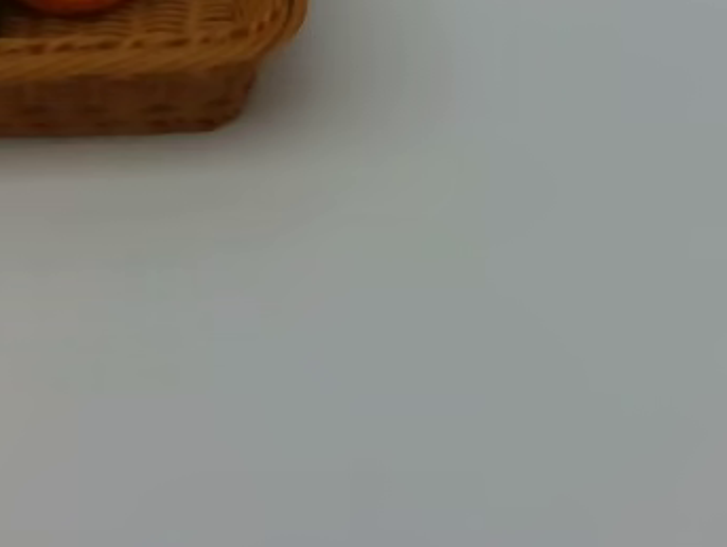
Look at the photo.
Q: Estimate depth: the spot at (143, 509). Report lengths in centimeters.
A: Estimated at 42.1 cm.
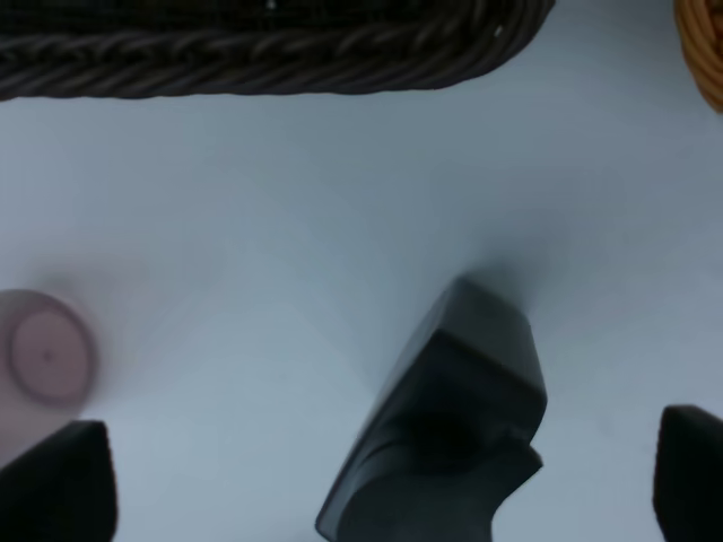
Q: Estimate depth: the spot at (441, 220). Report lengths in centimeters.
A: Estimated at 26.5 cm.
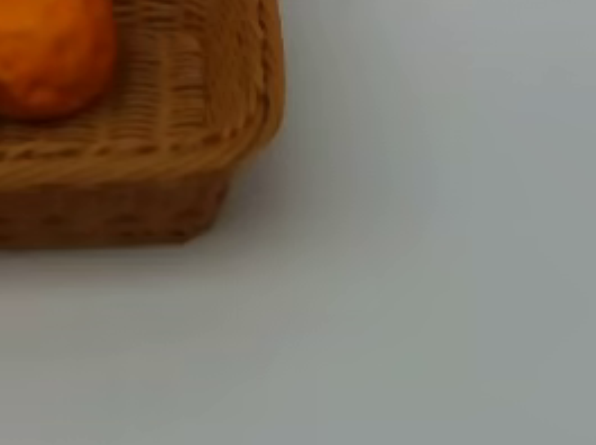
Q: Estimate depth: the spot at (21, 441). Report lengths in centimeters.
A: Estimated at 46.6 cm.
